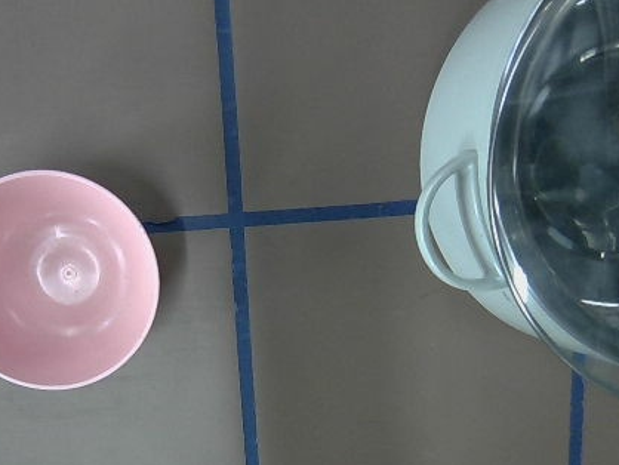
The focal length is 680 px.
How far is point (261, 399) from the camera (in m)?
0.493
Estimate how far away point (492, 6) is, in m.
0.412
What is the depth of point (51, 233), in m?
0.456
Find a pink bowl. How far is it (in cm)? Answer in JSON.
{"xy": [46, 268], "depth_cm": 46.2}
